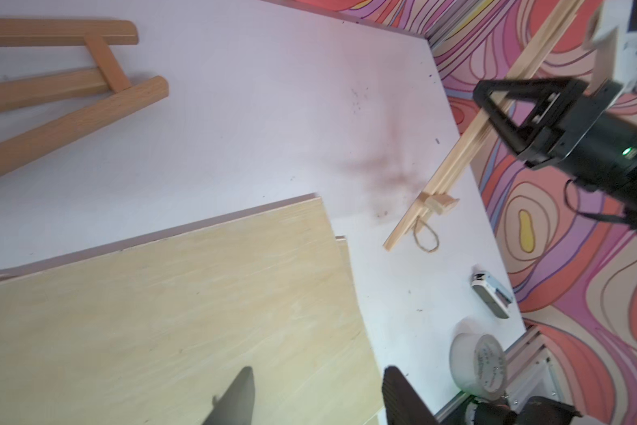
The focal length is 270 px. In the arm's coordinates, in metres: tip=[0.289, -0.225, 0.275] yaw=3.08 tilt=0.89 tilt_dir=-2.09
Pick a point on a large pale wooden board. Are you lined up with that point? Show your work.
Large pale wooden board: at (83, 359)
Where the gripper would land if lowered straight down: (210, 340)
Gap right in the image ~ -0.108 m
Gap up in the image ~ -0.013 m
Image right, in the arm's axes = (cos(yaw), sin(yaw)) = (cos(3.08), sin(3.08)) = (-0.998, 0.062)
Image up, in the arm's axes = (-sin(yaw), cos(yaw)) = (-0.062, -0.998)
Move = gap right * image right + gap up * image up = -0.108 * (-0.998, 0.062) + (-0.013) * (-0.062, -0.998) = (0.109, 0.006) m
Target = tip + move = (0.289, -0.225) + (0.109, 0.006) = (0.398, -0.219) m
Distance to move = sqrt(0.109**2 + 0.006**2) = 0.109 m
Lined up (within 0.02 m)? 0.109 >= 0.02, so no
